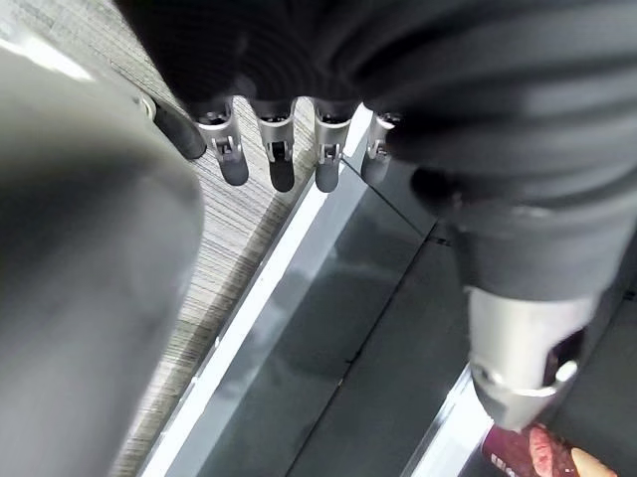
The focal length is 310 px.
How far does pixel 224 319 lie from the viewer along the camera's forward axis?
0.718 meters

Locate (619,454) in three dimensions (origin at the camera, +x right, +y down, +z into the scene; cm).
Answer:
(37.9, 25.8, 39.7)

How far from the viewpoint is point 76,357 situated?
0.106 meters

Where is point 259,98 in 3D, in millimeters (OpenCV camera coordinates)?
(-19, -44, 87)

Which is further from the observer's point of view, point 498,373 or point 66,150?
point 66,150

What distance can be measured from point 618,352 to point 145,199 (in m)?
0.603

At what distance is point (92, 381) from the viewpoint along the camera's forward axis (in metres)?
0.112

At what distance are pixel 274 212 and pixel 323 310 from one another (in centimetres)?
24.5

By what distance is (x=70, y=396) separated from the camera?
10.6 centimetres

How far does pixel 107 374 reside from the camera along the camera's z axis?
118 millimetres

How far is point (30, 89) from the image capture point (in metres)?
0.129

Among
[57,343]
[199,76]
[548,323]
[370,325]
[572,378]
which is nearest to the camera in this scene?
[548,323]

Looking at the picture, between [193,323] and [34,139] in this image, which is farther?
[193,323]

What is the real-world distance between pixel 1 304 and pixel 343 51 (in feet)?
0.375

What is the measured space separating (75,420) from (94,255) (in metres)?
0.058

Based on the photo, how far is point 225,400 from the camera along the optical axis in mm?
604

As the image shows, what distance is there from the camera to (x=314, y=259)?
1.986 feet

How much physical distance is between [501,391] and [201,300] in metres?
0.683

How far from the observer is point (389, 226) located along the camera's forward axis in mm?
672

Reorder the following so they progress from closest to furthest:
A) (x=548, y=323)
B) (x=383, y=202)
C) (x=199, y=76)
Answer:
(x=548, y=323)
(x=199, y=76)
(x=383, y=202)

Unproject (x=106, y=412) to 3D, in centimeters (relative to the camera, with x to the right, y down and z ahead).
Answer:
(-8.5, 6.1, 12.1)

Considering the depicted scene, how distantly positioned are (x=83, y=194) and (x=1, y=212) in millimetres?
24

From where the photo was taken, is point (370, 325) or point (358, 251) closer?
point (358, 251)
